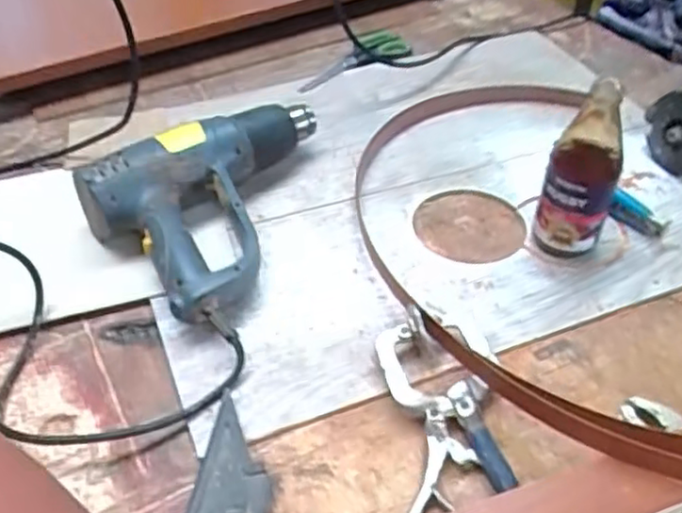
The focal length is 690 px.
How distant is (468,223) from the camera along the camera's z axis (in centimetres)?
68.9

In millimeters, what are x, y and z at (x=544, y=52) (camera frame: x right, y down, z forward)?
(278, -278, 935)

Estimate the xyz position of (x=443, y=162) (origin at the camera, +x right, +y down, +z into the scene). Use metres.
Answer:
(0.113, -0.103, 0.755)

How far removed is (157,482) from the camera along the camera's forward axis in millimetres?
494

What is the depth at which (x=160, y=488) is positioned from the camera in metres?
0.49

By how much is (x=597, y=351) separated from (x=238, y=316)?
306 mm

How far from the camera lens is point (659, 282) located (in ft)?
2.06

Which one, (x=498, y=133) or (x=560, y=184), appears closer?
(x=560, y=184)

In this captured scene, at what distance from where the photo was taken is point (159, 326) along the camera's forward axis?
1.959 feet

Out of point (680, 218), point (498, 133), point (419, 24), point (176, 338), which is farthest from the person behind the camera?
point (419, 24)

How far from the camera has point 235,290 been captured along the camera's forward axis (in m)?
0.59

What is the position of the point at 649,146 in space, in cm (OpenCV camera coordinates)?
(33.7, -12.0, 74.9)

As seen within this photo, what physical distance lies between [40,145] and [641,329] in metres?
0.66

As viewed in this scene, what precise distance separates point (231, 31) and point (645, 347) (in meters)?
0.64

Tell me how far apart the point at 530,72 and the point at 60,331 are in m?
0.66

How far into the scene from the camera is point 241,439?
1.685 ft

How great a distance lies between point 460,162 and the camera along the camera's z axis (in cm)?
75.6

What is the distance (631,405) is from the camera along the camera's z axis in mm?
520

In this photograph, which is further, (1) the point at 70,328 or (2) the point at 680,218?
(2) the point at 680,218

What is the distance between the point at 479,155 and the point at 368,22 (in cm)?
35.4

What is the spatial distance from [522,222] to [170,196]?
351 millimetres

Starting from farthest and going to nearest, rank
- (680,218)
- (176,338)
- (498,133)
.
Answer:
(498,133) → (680,218) → (176,338)

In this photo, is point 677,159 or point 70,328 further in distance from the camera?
point 677,159
